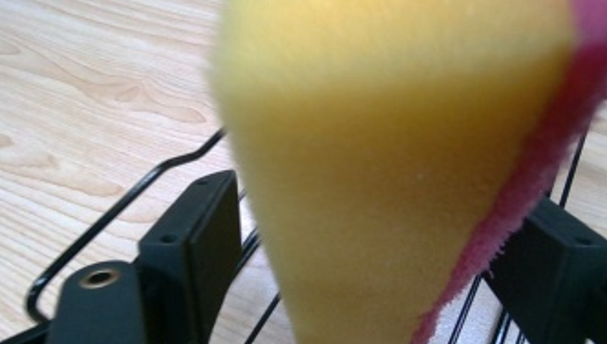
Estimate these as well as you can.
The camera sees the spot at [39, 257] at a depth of 7 inches.
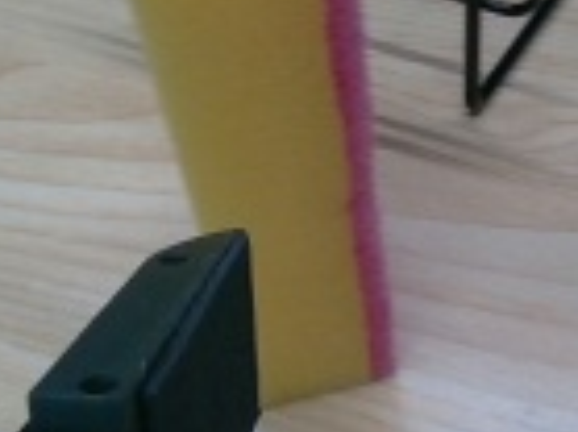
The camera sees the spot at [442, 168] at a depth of 9 inches.
